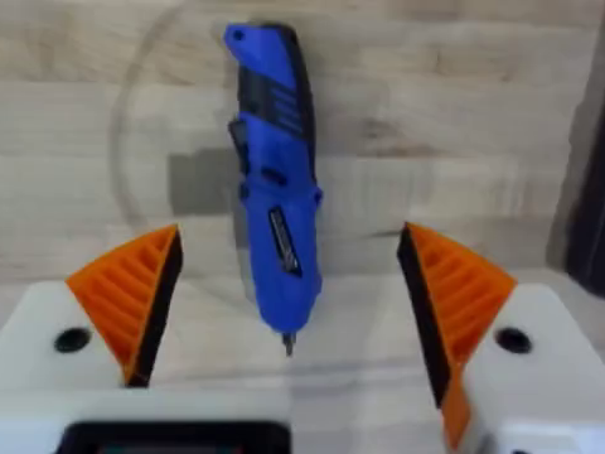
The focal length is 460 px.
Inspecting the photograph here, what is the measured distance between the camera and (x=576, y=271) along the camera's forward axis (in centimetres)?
37.1

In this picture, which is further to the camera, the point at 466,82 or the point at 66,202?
the point at 466,82

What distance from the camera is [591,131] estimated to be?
1.170 ft

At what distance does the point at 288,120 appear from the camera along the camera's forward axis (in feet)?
0.907

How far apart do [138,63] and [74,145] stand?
0.067 m

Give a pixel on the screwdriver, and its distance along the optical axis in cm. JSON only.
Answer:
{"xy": [276, 189], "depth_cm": 28.5}

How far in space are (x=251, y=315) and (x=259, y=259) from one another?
0.072 meters

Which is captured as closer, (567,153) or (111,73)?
(111,73)

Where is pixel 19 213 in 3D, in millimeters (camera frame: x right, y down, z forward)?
(-189, -9, 298)

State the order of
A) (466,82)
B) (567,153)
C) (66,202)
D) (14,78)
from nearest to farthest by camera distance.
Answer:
(14,78)
(66,202)
(466,82)
(567,153)

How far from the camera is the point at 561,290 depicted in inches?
15.70

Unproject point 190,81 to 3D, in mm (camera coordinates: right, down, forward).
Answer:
(-72, -94, 293)

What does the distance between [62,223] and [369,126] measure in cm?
22.2

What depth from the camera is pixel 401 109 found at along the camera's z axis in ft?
1.064

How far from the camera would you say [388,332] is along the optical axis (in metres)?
0.381

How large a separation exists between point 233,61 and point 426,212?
17.8 centimetres

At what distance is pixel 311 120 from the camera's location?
286 millimetres

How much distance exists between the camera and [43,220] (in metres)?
0.303
